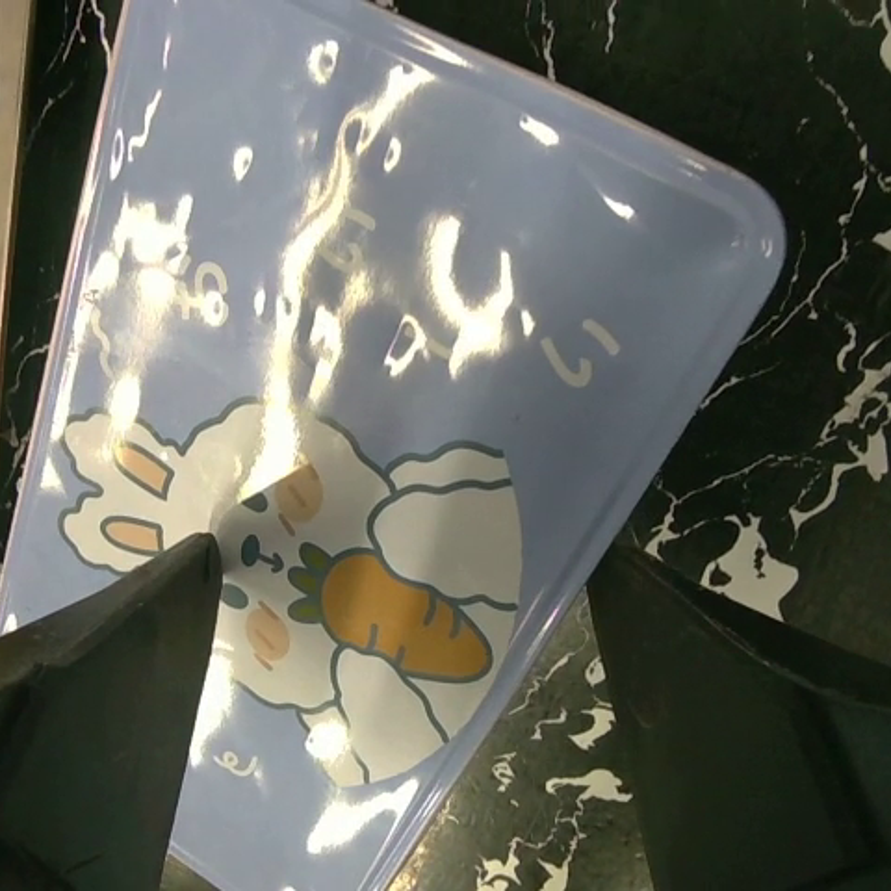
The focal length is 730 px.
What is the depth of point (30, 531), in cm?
16.7
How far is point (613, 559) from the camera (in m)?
0.130
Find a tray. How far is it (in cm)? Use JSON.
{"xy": [407, 307], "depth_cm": 12.3}
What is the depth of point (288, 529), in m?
0.143
